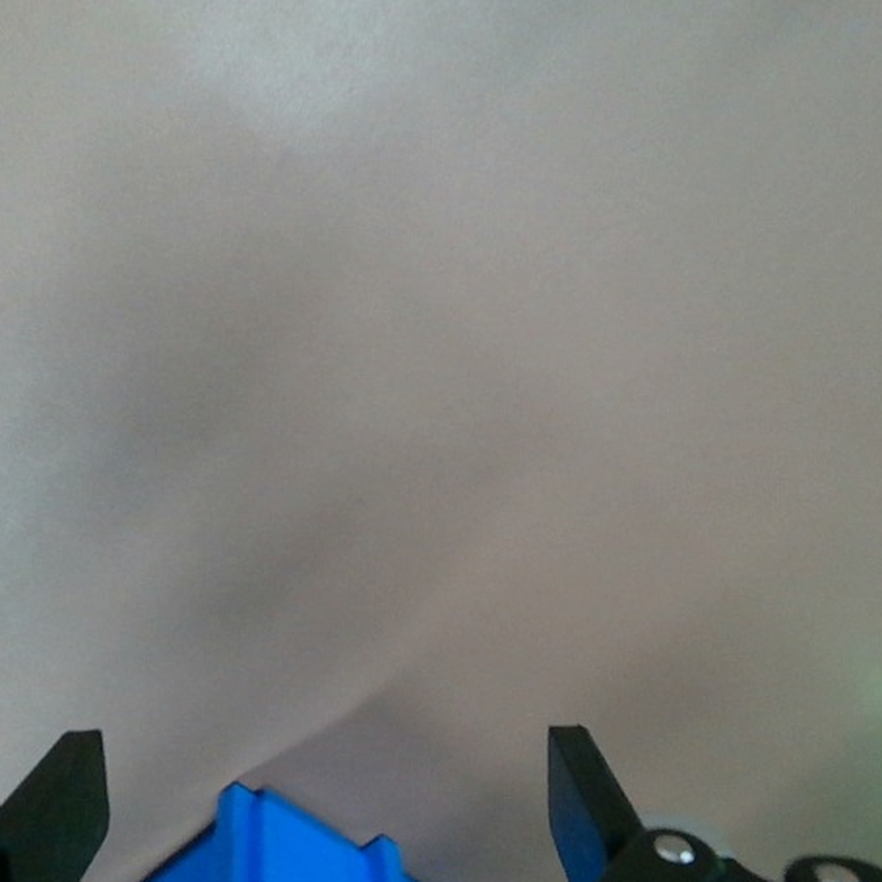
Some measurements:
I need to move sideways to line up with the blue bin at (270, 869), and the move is 4.9 centimetres to the left.
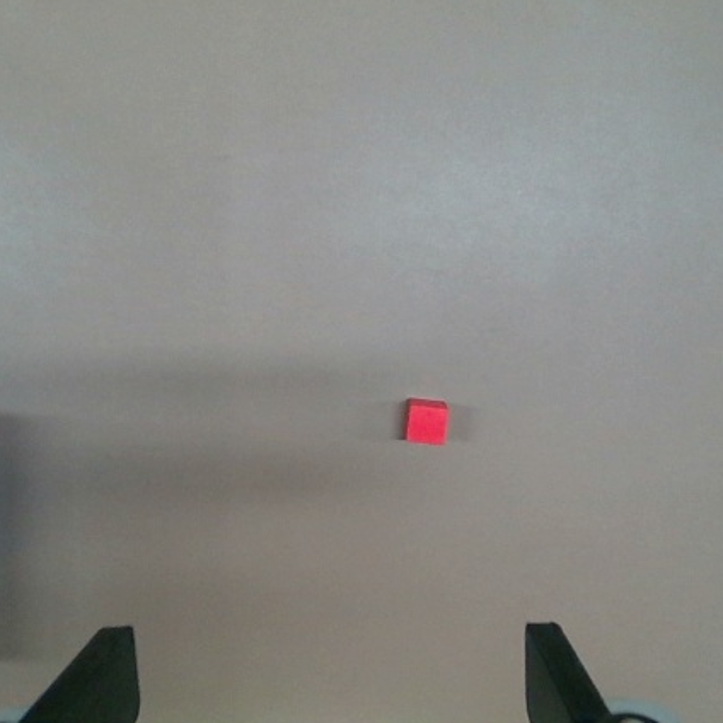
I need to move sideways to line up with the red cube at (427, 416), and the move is 6.2 centimetres to the right.
